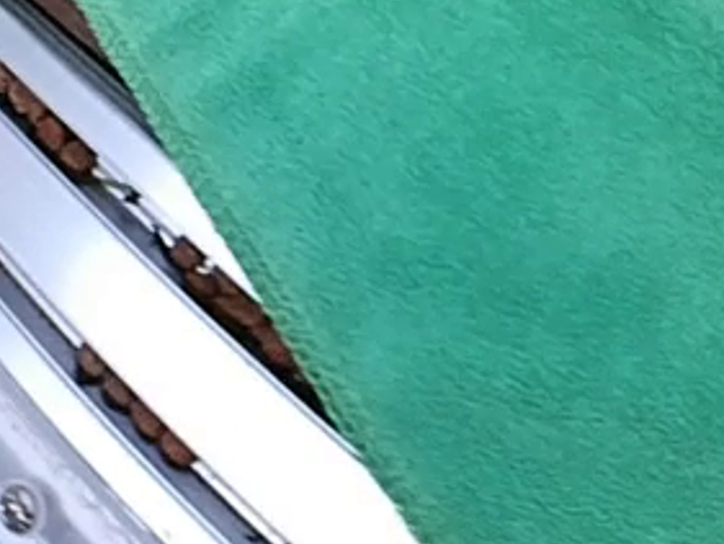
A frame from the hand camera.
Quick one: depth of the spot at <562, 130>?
The camera is 0.140 meters from the spot at <562, 130>.
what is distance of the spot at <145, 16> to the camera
0.169 meters, roughly.
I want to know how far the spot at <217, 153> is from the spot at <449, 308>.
That's roughly 0.053 meters.
